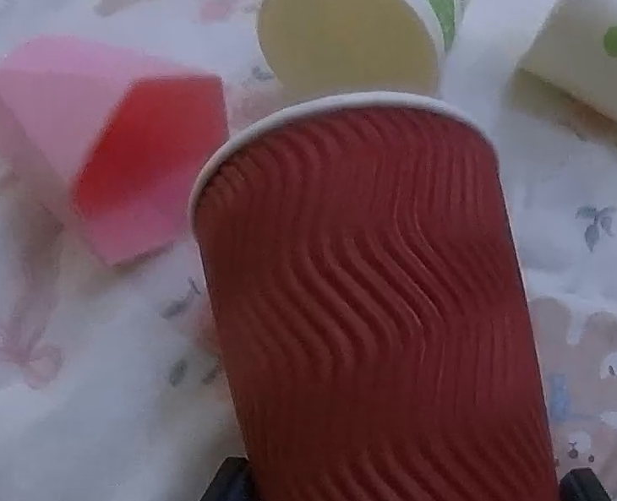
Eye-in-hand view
the green-banded paper cup seen at (x=372, y=9) camera distance ... 0.157 metres.
the red ribbed paper cup seen at (x=380, y=389) depth estimate ... 0.085 metres.
depth to point (x=300, y=0) ... 0.167 metres.
greater camera distance (the pink faceted cup seen at (x=101, y=153), point (x=250, y=428)) ... The pink faceted cup seen at (x=101, y=153).
point (x=159, y=313) or point (x=371, y=257) in front ... Point (x=371, y=257).
